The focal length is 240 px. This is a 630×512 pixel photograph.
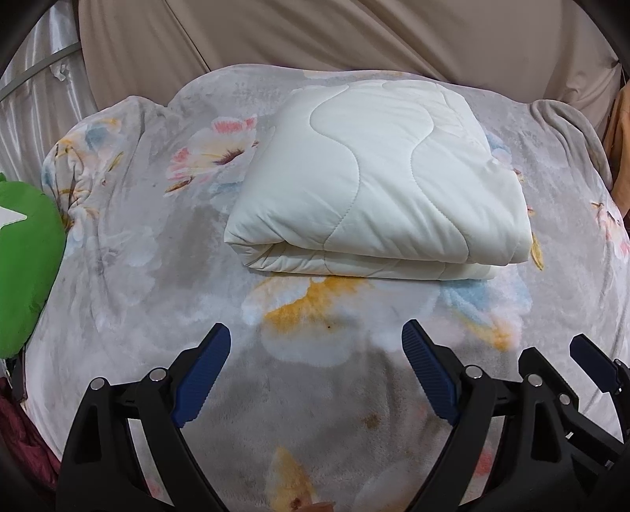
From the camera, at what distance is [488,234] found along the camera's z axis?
13.1 centimetres

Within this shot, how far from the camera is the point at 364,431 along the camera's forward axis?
0.153 metres

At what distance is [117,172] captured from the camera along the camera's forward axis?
38.4 cm

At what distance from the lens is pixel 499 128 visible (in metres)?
0.353

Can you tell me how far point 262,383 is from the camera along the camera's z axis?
0.596 feet

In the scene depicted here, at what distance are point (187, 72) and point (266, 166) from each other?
1.963 ft

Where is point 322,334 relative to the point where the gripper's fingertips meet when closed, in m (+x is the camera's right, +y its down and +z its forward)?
(0.007, 0.032, 0.071)

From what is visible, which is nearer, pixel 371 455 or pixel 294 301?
pixel 371 455

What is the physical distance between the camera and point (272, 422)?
0.532ft

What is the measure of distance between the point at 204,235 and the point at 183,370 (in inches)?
8.95

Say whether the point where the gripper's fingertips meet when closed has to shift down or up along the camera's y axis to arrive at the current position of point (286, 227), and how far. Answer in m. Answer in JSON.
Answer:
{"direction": "up", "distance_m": 0.055}

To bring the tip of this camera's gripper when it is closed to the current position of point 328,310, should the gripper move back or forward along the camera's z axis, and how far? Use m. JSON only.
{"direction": "forward", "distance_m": 0.083}

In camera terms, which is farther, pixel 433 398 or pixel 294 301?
pixel 294 301

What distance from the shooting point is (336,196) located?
152mm

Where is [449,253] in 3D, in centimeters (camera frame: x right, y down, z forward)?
(9.2, -0.2, 14.7)

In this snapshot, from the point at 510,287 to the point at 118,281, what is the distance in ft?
1.566

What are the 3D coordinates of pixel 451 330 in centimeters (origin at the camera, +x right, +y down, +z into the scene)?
(12.7, 6.8, 19.1)

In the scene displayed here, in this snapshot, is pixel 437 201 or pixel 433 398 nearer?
pixel 433 398

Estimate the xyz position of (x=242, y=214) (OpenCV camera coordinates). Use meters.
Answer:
(-0.053, -0.031, 0.172)

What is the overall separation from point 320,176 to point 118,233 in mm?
349

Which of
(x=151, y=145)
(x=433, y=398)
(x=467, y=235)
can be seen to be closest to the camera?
(x=433, y=398)

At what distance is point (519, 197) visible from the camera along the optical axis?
127 millimetres

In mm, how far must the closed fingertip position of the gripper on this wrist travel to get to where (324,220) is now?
65

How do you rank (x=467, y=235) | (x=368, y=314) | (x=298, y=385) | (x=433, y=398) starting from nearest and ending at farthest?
1. (x=433, y=398)
2. (x=467, y=235)
3. (x=298, y=385)
4. (x=368, y=314)

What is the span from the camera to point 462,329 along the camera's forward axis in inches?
7.46

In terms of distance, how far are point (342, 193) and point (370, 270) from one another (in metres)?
0.083

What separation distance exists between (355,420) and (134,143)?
67.1 centimetres
